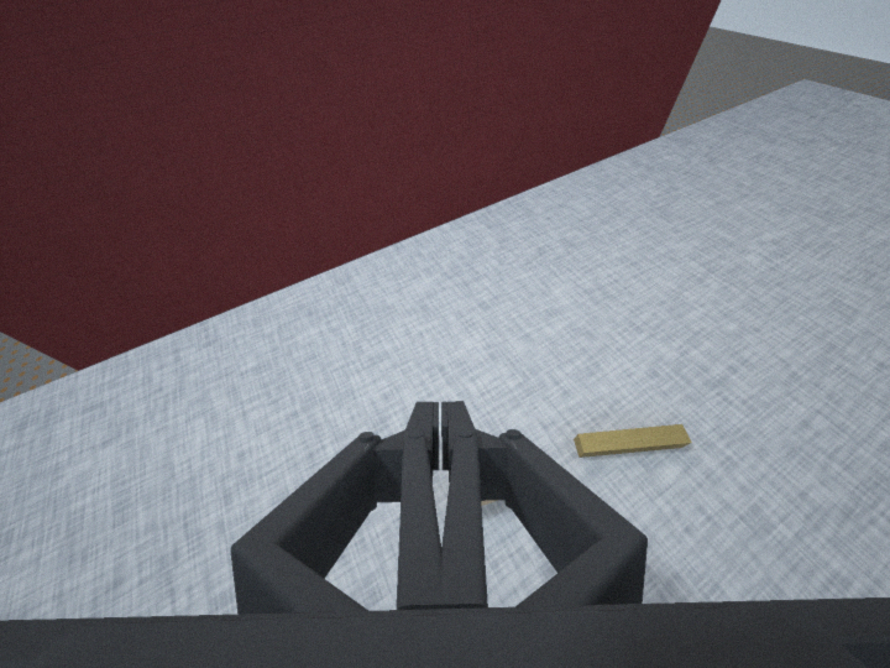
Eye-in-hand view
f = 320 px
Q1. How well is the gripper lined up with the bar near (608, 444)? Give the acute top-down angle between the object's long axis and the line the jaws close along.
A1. About 3 deg

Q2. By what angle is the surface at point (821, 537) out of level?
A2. About 0 deg

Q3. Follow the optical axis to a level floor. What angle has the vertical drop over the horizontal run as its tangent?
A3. About 54 deg

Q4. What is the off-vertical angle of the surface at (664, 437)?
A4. About 90 deg

